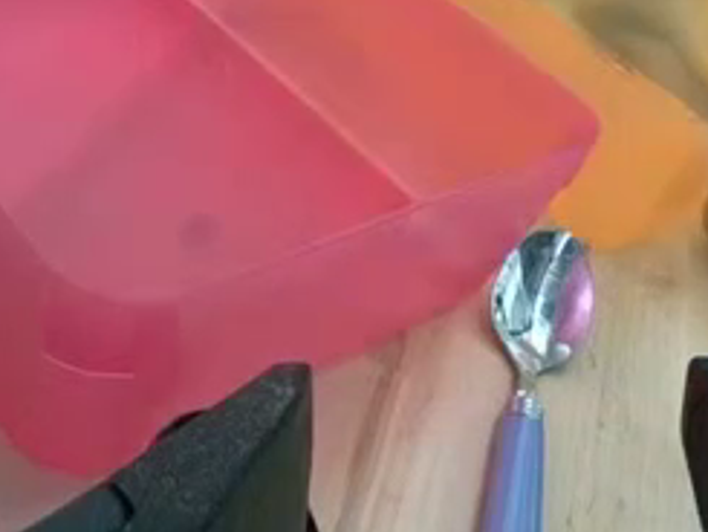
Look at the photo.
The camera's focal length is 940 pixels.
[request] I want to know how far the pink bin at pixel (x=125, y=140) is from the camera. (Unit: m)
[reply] About 0.304 m from the camera.
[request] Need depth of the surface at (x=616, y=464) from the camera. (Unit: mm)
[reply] I'd estimate 271 mm.
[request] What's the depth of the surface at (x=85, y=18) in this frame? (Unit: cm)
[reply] 35.0 cm.
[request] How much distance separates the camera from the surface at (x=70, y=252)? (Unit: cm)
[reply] Approximately 26.2 cm.
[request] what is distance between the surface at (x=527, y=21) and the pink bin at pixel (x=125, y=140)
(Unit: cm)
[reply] approx 14.9 cm
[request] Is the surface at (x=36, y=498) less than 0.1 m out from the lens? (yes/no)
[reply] No
